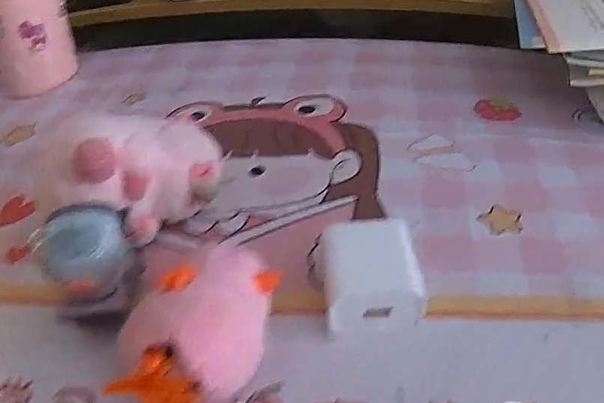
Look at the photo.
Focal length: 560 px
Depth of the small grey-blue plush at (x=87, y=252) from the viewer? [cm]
Around 22.0cm.

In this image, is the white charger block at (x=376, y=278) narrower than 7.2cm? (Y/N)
Y

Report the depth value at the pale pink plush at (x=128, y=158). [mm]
Looks like 255mm.

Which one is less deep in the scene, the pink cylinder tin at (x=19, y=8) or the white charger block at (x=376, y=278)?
The white charger block is closest.

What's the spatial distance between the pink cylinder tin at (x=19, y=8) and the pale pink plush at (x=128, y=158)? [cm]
I'd say 31.5cm.

